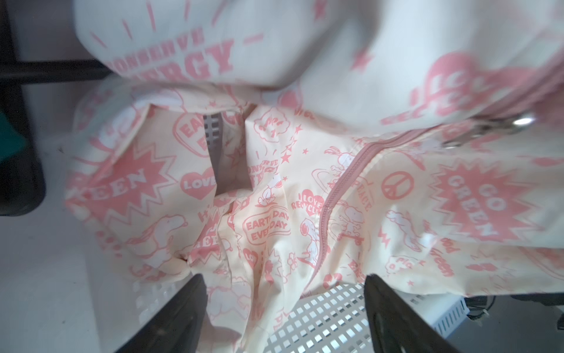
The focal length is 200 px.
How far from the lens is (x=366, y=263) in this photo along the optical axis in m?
0.234

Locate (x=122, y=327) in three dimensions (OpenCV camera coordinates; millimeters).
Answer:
(-165, 148, 202)

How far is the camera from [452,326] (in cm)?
35.3

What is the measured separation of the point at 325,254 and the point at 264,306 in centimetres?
9.5

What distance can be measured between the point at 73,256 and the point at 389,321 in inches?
11.08

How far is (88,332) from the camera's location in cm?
19.3

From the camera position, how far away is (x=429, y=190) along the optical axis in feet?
0.569

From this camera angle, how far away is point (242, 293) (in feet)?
0.585

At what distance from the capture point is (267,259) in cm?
20.4

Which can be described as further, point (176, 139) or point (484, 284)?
point (484, 284)

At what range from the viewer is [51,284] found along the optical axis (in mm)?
190

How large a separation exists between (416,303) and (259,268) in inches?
11.92

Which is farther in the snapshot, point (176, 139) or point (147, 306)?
point (147, 306)

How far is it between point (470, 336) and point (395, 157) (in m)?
0.420

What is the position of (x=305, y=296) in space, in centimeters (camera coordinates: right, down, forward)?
(3.1, 15.5, 26.6)

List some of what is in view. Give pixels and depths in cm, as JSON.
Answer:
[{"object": "basket", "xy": [320, 315], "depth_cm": 27.0}]

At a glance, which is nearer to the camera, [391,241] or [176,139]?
[176,139]

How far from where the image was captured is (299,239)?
0.724ft
